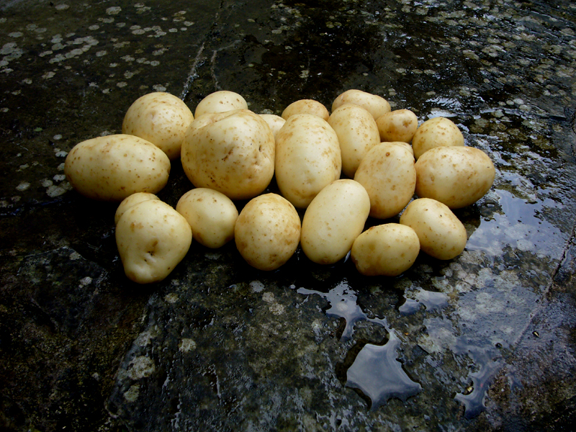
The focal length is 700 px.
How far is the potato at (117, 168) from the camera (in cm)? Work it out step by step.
Endpoints: (64, 167), (170, 167)
Physical span ~ 9.1 cm
Span in the image = 170 - 64 = 106 px
Distance = focal length * physical span / span in the image = 700 * 9.1 / 106 = 60.1 cm
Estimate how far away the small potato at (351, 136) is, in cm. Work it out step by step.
Endpoints: (333, 111), (353, 178)
Physical span ~ 7.2 cm
Span in the image = sqrt((353 - 333)**2 + (178 - 111)**2) = 70 px
Distance = focal length * physical span / span in the image = 700 * 7.2 / 70 = 72.0 cm
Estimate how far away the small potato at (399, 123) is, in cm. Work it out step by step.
Endpoints: (376, 123), (417, 123)
Physical span ~ 4.0 cm
Span in the image = 417 - 376 = 41 px
Distance = focal length * physical span / span in the image = 700 * 4.0 / 41 = 68.3 cm
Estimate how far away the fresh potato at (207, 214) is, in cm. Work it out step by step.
Endpoints: (193, 189), (227, 242)
Physical span ~ 5.8 cm
Span in the image = sqrt((227 - 193)**2 + (242 - 189)**2) = 63 px
Distance = focal length * physical span / span in the image = 700 * 5.8 / 63 = 64.4 cm
